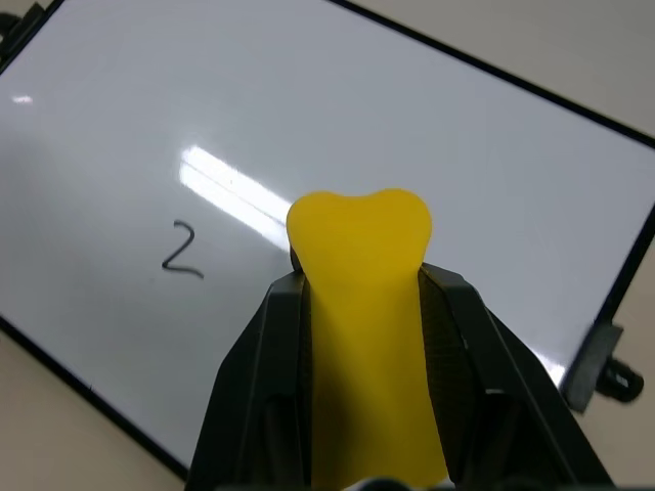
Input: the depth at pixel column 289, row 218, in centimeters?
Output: About 10.2 cm.
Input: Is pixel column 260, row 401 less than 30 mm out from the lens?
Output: No
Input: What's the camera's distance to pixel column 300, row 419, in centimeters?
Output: The camera is 6.3 cm from pixel column 300, row 419.
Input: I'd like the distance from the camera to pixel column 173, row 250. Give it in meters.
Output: 0.167 m from the camera.
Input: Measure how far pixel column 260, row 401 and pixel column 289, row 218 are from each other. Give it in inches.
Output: I'd say 2.0 in.
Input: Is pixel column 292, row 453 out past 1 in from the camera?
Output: Yes
